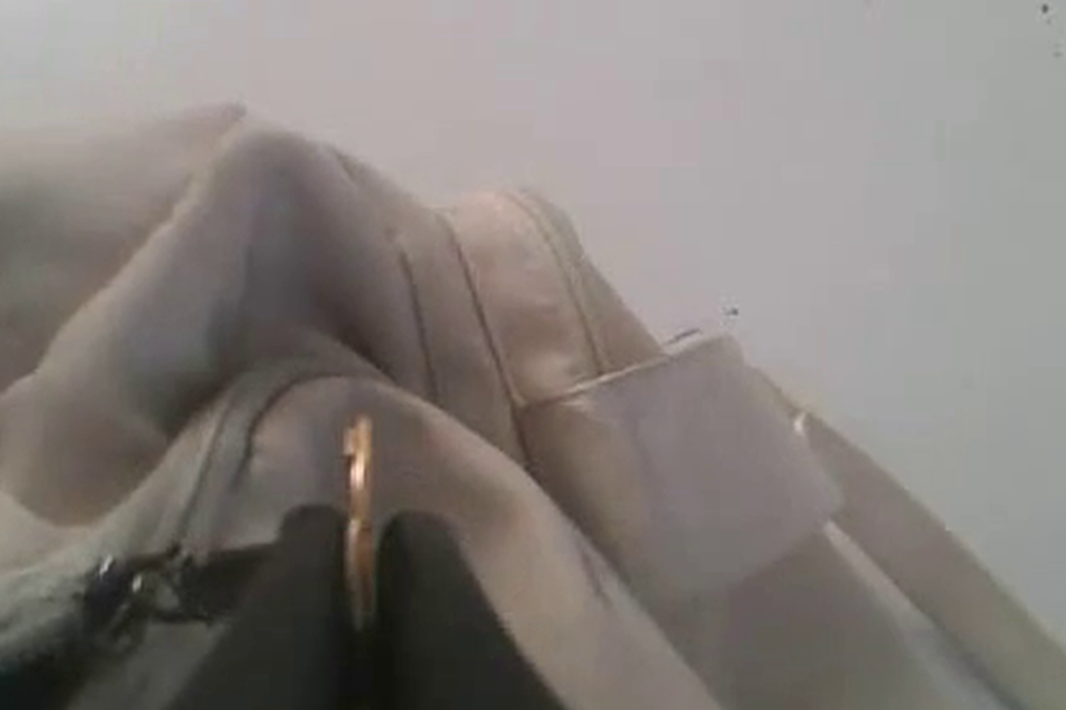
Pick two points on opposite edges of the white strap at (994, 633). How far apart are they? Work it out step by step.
Physical size ≈ 2.0 cm
Opposite edges: (966, 661), (1022, 608)
Size in pixels = √((1022 − 966)² + (661 − 608)²) = 77 px
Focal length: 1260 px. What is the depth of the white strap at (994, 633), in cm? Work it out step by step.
Depth = focal length × physical size ÷ size in pixels = 1260 × 2.0 ÷ 77 = 32.7 cm
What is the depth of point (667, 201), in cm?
37.9
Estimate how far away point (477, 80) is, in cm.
40.6
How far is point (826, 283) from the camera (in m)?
0.36
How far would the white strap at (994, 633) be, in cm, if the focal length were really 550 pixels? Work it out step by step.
Depth = focal length × physical size ÷ size in pixels = 550 × 2.0 ÷ 77 = 14.3 cm
